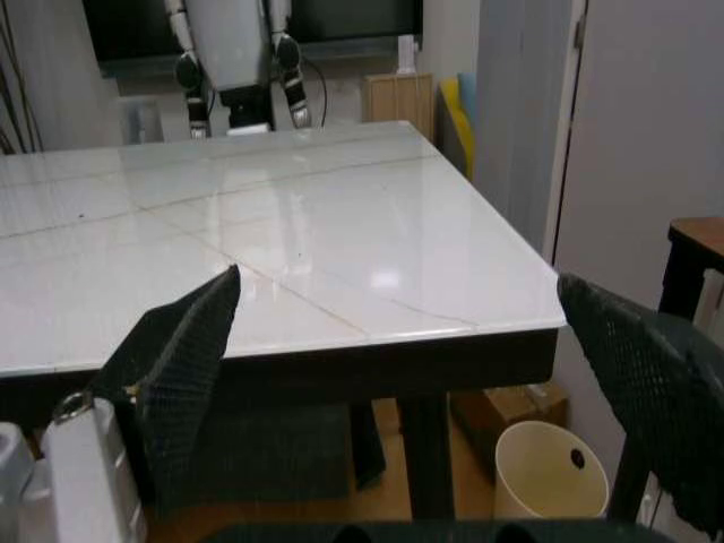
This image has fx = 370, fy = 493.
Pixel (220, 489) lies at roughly 1043 millimetres from the camera.
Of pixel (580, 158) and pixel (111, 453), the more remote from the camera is pixel (580, 158).
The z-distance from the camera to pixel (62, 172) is 704 millimetres.
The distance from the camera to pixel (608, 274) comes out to 843 millimetres.
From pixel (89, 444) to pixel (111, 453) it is 4 millimetres.
